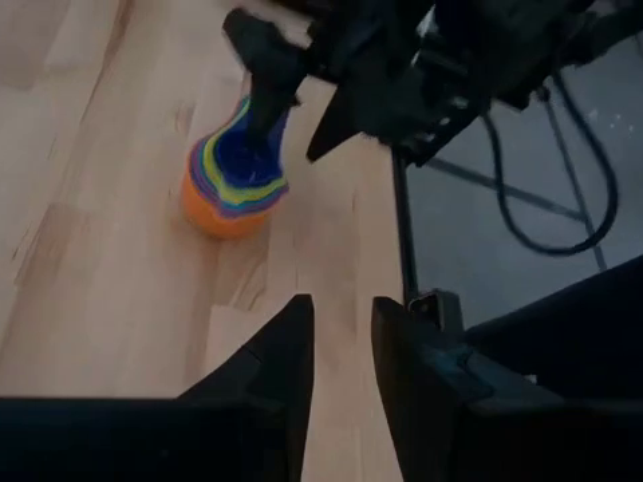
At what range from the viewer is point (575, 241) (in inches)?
84.82

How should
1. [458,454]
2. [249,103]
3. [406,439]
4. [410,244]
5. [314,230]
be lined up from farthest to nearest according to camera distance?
[410,244] → [314,230] → [249,103] → [406,439] → [458,454]

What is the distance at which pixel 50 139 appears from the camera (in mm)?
363

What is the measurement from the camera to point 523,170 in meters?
2.234

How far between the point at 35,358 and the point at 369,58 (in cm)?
31.3

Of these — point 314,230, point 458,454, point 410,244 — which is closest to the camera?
point 458,454

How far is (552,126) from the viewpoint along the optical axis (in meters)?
2.597

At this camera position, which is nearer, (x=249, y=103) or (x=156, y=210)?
(x=249, y=103)

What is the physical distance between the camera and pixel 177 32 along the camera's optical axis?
1.588 ft

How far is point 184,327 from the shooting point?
346 mm

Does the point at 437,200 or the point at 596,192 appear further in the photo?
the point at 596,192

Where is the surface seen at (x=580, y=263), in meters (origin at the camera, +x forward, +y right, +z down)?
(2.096, 1.240, 0.106)

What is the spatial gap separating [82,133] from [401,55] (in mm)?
280

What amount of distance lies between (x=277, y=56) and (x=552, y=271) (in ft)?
6.593

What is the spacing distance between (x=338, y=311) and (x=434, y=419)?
0.349 metres

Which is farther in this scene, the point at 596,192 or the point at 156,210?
the point at 596,192

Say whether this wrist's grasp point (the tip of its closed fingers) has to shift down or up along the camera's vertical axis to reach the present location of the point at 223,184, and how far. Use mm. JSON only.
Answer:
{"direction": "up", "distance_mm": 65}

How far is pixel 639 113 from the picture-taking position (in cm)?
329.3

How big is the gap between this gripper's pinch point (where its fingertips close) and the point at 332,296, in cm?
31.3

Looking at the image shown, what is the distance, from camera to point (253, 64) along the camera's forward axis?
0.281 m

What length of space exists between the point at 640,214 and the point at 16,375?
3107mm

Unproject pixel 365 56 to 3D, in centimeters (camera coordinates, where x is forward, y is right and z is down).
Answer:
(30.7, 3.0, -13.0)

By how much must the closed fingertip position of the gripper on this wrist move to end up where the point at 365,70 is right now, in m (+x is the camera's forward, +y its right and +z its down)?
(0.199, 0.023, -0.141)

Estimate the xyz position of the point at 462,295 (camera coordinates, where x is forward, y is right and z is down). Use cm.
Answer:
(165.4, 53.4, 20.6)

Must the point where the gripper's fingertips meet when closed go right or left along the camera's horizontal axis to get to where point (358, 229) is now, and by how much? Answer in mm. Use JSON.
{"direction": "right", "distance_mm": 32}

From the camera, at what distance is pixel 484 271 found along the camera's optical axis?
1770 millimetres

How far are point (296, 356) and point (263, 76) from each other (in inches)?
10.16
